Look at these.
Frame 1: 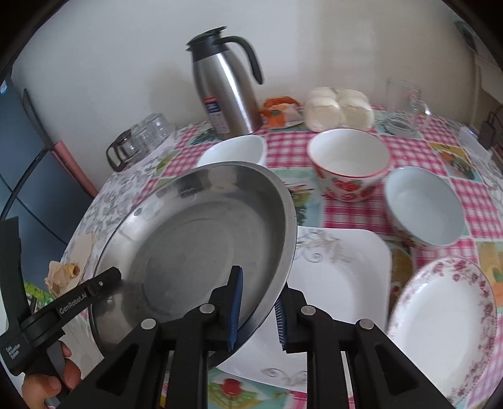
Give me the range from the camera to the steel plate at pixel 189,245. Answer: Around 18.1cm.
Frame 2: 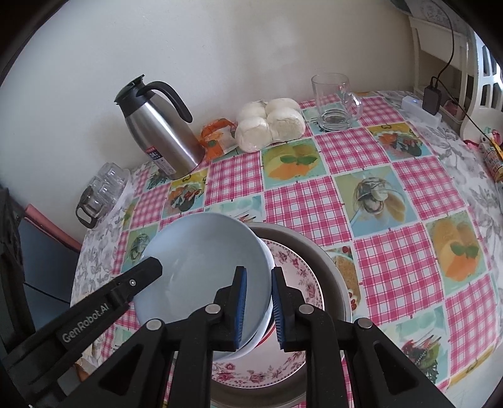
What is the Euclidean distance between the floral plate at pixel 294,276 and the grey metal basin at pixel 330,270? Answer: My estimate is 4.4cm.
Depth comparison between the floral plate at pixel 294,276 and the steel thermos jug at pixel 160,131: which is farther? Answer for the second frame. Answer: The steel thermos jug is deeper.
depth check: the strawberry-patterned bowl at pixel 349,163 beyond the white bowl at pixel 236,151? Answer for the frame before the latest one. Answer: No
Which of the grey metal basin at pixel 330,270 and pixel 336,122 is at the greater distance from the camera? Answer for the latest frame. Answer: Pixel 336,122 is the more distant one.
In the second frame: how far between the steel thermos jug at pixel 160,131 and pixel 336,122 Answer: I get 38.2cm.
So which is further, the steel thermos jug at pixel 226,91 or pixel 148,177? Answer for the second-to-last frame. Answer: Pixel 148,177 is farther.
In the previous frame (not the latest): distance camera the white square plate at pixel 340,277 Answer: I'd estimate 18.3cm.
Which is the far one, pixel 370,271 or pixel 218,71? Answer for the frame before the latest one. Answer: Pixel 218,71 lies farther out.
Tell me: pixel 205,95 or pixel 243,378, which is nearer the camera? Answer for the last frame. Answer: Pixel 243,378 is nearer.
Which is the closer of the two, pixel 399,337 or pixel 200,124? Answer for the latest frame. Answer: pixel 399,337
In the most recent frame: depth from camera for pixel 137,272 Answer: It's about 11.9cm away.
